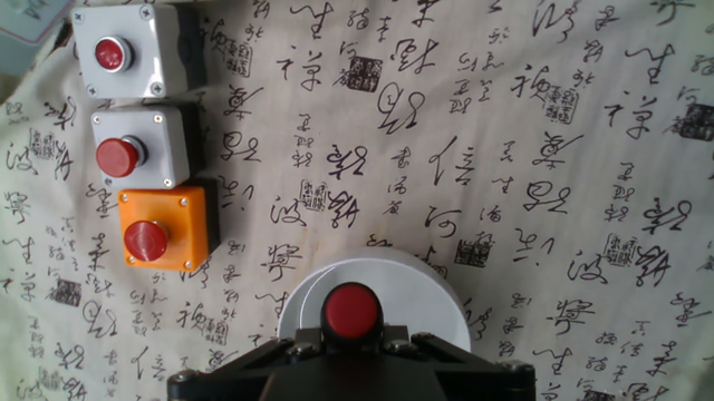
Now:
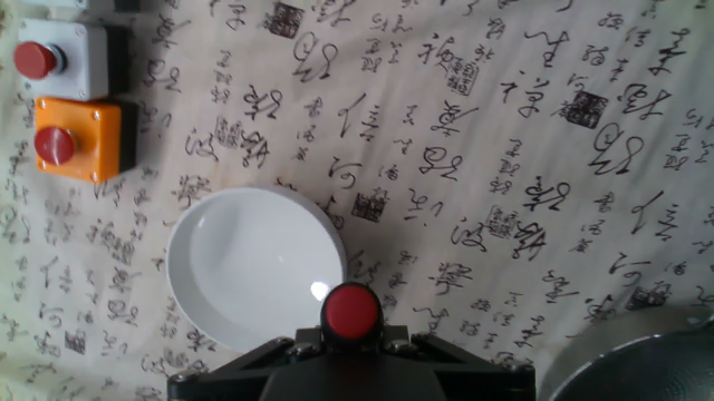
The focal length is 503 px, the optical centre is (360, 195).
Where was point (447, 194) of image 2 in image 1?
[558, 229]
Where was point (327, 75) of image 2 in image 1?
[414, 123]
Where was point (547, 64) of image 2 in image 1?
[653, 80]
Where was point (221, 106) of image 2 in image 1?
[304, 170]
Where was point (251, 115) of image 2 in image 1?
[336, 174]
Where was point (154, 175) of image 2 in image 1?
[241, 249]
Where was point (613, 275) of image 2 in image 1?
out of view
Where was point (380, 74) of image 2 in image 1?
[471, 114]
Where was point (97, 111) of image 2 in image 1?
[184, 198]
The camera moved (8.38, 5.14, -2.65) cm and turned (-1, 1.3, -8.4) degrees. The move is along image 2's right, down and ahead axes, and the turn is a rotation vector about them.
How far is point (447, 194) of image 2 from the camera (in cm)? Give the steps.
Match in image 1: (558, 229)
Lens distortion: small
Without the rotation = (558, 229) rotated by (1, -1.3, 8.4) degrees = (538, 247)
Disparity in x = 538 - 447 = 91 px
Pixels from centre = 538 - 360 = 178 px
Depth = (focal length × move right - pixels from centre × move ahead) / disparity = (503 × 8.38 - 178 × (-2.65)) / 91 = (4215.14 - (-471.7)) / 91 = 4686.84 / 91 = 51.5 cm
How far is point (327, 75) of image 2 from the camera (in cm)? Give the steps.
Match in image 1: (414, 123)
Lens distortion: small
Without the rotation = (414, 123) rotated by (1, -1.3, 8.4) degrees = (413, 122)
Disparity in x = 413 - 327 = 86 px
Pixels from centre = 413 - 360 = 53 px
Depth = (focal length × move right - pixels from centre × move ahead) / disparity = (503 × 8.38 - 53 × (-2.65)) / 86 = (4215.14 - (-140.45)) / 86 = 4355.59 / 86 = 50.6 cm
